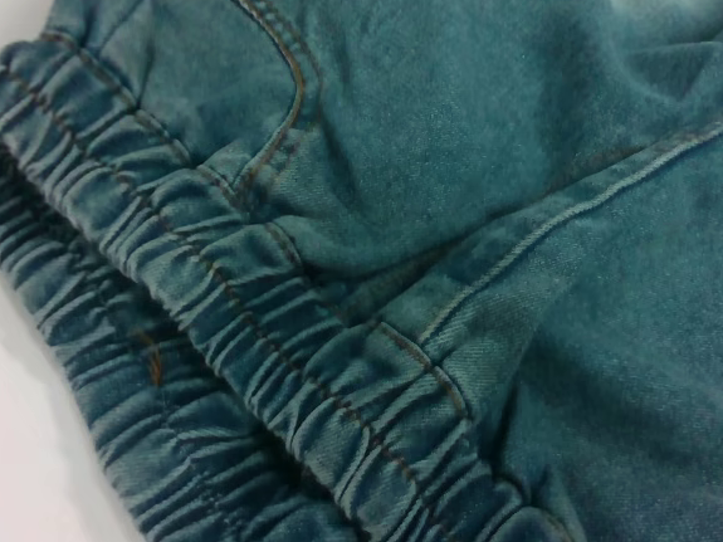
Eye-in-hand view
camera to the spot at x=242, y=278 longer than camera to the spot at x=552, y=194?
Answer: no
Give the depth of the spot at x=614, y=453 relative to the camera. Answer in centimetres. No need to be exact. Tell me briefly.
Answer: 24 cm, roughly.
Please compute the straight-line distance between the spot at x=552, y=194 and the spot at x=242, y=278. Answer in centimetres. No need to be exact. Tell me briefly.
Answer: Looks like 12 cm.
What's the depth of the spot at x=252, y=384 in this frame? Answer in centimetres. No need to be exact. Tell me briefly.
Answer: Maybe 22 cm.
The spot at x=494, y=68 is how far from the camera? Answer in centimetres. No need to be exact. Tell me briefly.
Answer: Somewhere near 29 cm.
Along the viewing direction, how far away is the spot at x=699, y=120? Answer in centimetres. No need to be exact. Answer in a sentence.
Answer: It's roughly 30 cm from the lens.
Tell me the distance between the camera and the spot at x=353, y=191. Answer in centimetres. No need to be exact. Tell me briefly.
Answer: About 26 cm from the camera.
